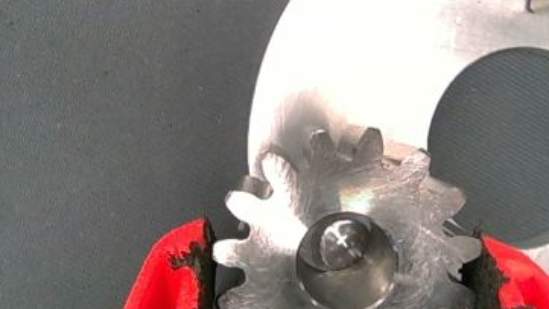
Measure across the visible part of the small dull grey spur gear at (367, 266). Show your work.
Real size ≈ 3.5 cm
Edges: (233, 239), (462, 285)
Apparent size = √((462 − 233)² + (285 − 239)²) = 234 px
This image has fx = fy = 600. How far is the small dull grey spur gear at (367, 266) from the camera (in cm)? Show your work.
Distance = focal length × real size / apparent size = 600 × 3.5 / 234 = 9.0 cm
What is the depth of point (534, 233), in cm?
15.8
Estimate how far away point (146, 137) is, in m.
0.15
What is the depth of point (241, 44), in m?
0.15
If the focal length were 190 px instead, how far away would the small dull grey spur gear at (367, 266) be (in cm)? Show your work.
Distance = focal length × real size / apparent size = 190 × 3.5 / 234 = 2.8 cm
